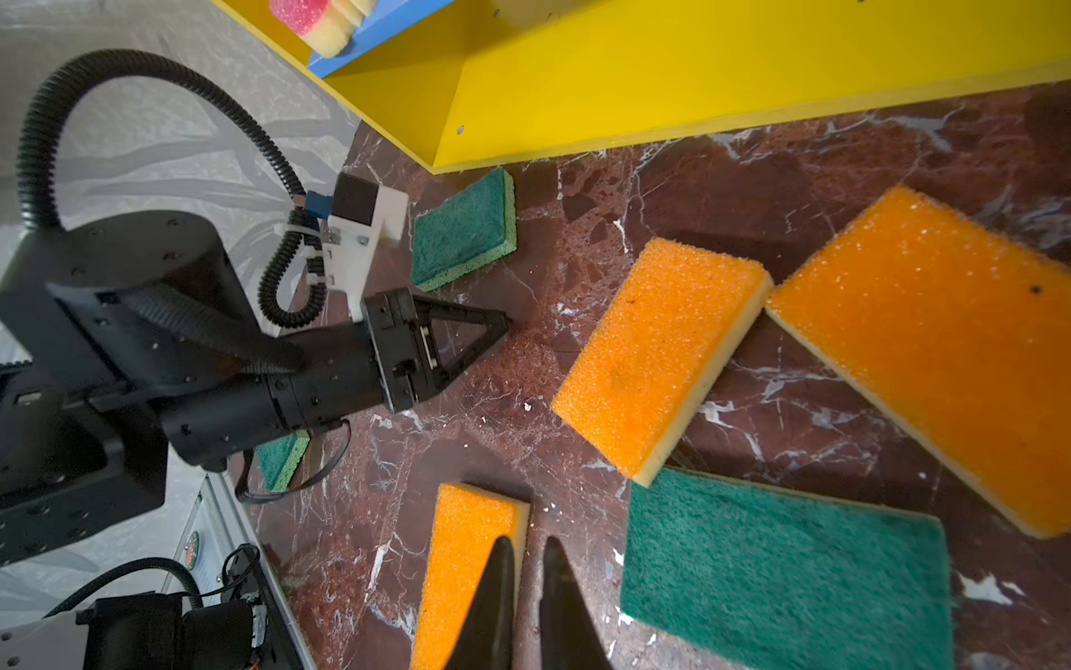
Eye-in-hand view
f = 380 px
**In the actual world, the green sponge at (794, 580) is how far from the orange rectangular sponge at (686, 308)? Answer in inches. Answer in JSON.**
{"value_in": 4.7}

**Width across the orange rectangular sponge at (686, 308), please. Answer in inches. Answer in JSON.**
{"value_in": 2.7}

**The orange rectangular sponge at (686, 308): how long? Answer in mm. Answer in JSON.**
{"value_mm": 116}

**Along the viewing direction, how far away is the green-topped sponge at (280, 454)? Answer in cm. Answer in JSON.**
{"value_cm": 43.9}

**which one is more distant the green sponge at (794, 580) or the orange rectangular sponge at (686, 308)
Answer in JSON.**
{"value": "orange rectangular sponge"}

